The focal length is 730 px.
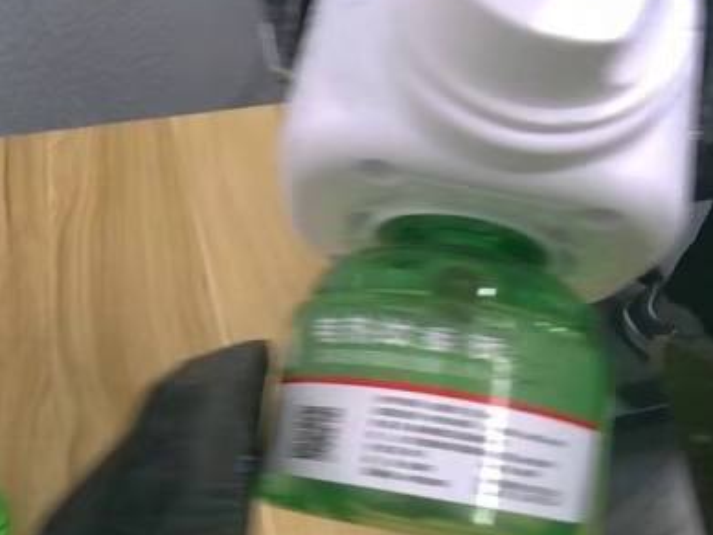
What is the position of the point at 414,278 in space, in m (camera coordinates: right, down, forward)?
(0.006, 0.001, 0.080)

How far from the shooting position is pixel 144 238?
0.410 m

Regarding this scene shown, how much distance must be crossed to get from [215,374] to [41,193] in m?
0.399

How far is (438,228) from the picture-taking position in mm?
85

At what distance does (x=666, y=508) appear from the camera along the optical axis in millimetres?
354

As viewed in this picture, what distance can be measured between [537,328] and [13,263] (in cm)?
37.3

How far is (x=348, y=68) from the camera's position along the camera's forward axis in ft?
0.247

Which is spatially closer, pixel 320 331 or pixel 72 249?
pixel 320 331

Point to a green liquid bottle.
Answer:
[440,405]

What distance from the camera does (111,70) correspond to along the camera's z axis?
72.2 cm

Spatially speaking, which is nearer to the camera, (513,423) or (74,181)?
(513,423)

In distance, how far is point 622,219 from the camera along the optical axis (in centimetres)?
7.9

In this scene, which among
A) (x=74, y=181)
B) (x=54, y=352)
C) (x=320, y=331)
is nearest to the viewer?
(x=320, y=331)

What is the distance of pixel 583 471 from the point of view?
0.077m

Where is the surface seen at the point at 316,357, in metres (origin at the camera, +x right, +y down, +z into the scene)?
(-0.004, 0.010, 0.081)

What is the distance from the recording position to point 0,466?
303mm

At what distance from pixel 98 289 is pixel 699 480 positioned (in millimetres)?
346
